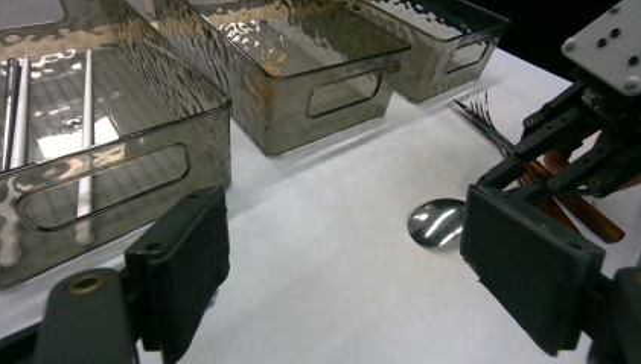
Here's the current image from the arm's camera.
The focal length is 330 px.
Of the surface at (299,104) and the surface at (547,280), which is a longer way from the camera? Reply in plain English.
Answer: The surface at (299,104) is the more distant one.
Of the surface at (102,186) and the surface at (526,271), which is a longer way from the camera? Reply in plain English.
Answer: The surface at (102,186) is the more distant one.
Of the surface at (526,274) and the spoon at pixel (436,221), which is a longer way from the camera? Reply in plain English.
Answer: The spoon at pixel (436,221) is the more distant one.
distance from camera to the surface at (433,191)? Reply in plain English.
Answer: It's roughly 28.7cm from the lens.
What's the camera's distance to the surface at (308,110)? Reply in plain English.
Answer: Roughly 27.1cm from the viewpoint.
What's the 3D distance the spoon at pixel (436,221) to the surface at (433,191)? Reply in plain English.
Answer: Approximately 4.1cm.
